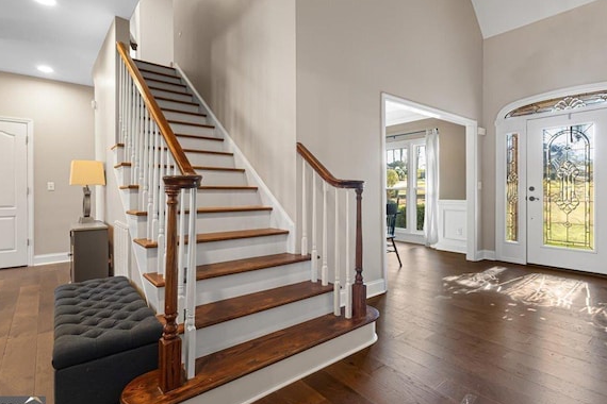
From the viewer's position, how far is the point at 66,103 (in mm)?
5362

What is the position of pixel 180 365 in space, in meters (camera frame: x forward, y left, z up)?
(1.68, 0.59, -0.79)

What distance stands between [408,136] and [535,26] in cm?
276

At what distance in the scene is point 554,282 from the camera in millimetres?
3869

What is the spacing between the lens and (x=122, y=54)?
304 centimetres

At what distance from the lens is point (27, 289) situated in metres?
3.91

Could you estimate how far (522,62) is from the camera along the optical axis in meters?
4.64

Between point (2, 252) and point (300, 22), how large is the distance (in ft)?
17.0

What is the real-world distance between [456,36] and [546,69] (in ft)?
4.29

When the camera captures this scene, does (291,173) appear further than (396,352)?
Yes

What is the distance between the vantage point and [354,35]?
3.22 meters

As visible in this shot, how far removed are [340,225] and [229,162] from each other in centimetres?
143

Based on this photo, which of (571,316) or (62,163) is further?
(62,163)

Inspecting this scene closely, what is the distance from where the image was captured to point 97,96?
4.65m

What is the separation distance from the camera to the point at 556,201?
14.5ft

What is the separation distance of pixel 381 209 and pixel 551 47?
346 cm

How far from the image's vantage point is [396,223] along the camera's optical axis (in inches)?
283

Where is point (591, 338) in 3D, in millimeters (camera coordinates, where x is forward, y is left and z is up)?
(2394, -2102, -996)

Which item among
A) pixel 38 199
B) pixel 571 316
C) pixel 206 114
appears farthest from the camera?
pixel 38 199

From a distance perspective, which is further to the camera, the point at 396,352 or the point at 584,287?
the point at 584,287

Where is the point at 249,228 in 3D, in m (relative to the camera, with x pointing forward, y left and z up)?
(3.03, 0.47, -0.23)

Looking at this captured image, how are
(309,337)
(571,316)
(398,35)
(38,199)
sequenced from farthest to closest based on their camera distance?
(38,199) > (398,35) > (571,316) > (309,337)

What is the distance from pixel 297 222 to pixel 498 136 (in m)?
3.80
